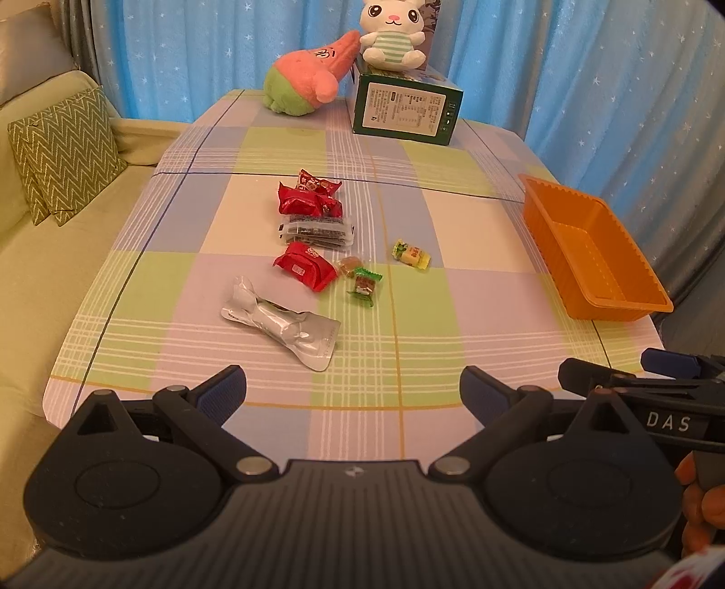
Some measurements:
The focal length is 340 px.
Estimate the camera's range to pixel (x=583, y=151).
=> around 0.813 m
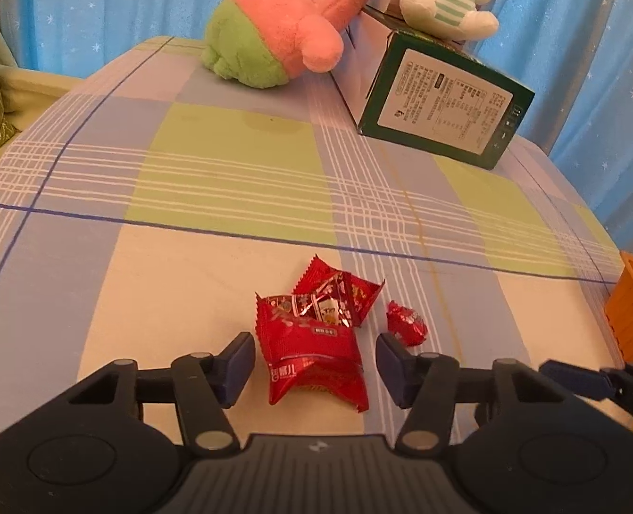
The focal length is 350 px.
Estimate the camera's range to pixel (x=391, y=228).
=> around 0.280 m
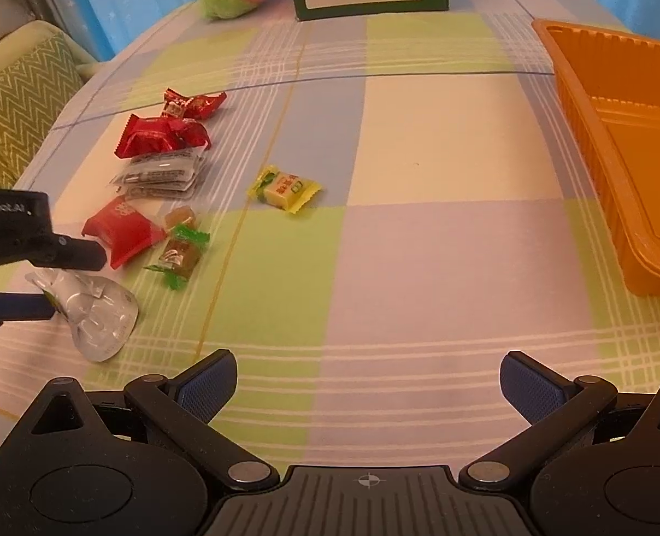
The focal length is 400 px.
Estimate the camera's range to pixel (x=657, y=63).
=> around 0.257 m
